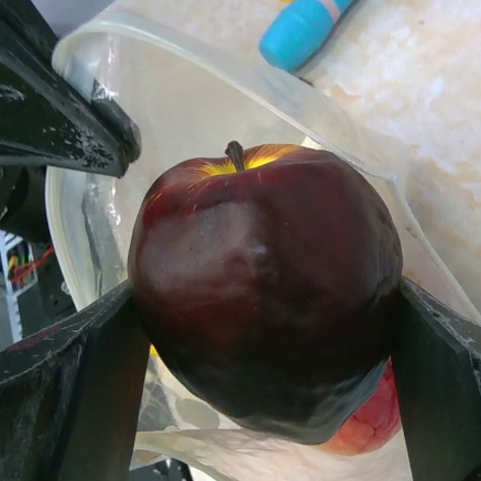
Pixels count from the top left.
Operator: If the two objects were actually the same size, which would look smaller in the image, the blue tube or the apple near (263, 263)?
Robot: The blue tube
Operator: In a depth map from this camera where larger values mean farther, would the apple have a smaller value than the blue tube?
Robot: Yes
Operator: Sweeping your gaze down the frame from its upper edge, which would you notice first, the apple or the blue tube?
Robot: The blue tube
